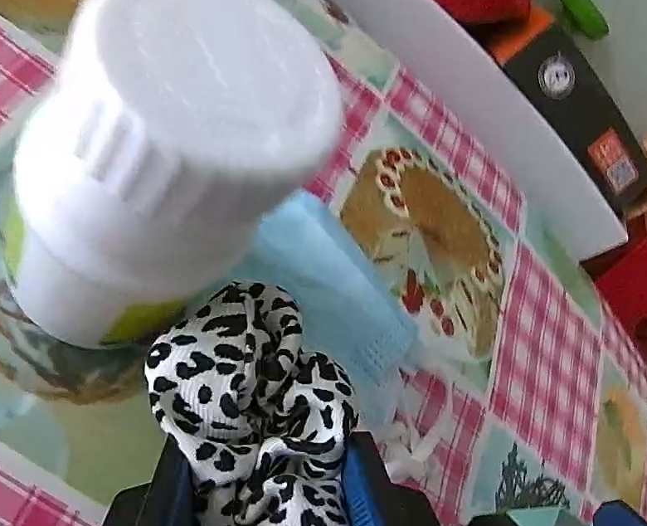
Input: From the white bottle at column 167, row 178, how far is the leopard-print scrunchie at column 258, row 477?
Output: That's roughly 63 mm.
Input: From pixel column 203, row 416, how far is pixel column 581, row 78?
Output: That's roughly 364 mm.
Input: From pixel column 601, row 423, how far is pixel column 281, row 304?
Output: That's roughly 305 mm.
Input: From pixel column 172, row 51, how far is pixel column 643, row 434?
Output: That's roughly 458 mm.
Input: how far behind the white bottle at column 167, row 178, depth-wise, is the leopard-print scrunchie at column 258, row 477?
Output: I'd say 28 mm.
Input: What distance separates pixel column 643, row 434 from the camera?
Output: The camera is 364 mm from pixel column 643, row 434.
Input: Is it pixel column 601, row 423 or pixel column 172, row 51 that's closer to the camera?
Output: That would be pixel column 172, row 51.
Input: How far does pixel column 203, row 416 lie from the point of view of this shot?
Output: I'd say 101 mm.
